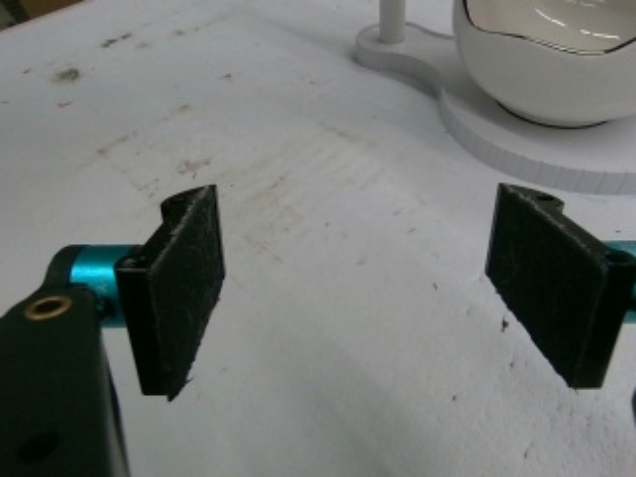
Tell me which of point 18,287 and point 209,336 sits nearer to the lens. Point 209,336.
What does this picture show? A gripper's two black jaws are open above a marked white surface, with a white bowl on a pale stand near the top right.
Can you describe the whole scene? Two black gripper pads with teal metal parts behind them reach in from the left and right sides, with nothing held between them. Below is a white surface with brownish smudges and small dark specks. At the top right, a white bowl with a dark line around its rim sits on a pale, curved base that has an upright post.
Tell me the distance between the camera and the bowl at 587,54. 187 millimeters.
